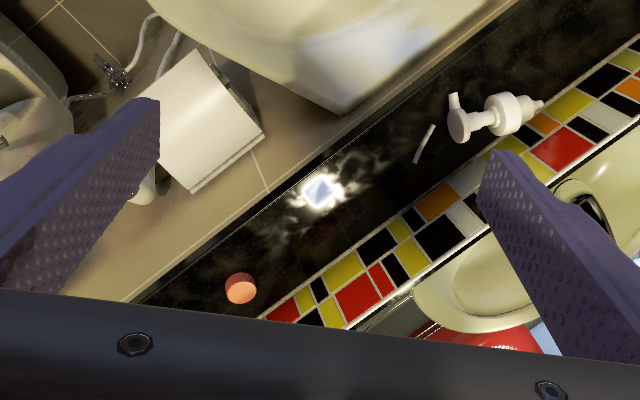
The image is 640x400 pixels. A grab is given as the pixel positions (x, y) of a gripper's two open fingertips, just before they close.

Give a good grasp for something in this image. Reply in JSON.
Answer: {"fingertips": [[435, 122], [468, 112]]}

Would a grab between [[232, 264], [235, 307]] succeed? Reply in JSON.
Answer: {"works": true}

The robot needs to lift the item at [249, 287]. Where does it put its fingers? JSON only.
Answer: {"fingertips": [[216, 292], [263, 278]]}

